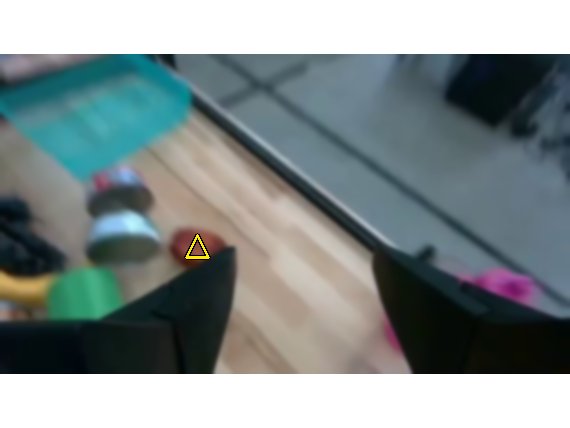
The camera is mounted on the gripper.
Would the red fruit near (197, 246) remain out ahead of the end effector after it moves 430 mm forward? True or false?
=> false
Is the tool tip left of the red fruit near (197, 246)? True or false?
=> false
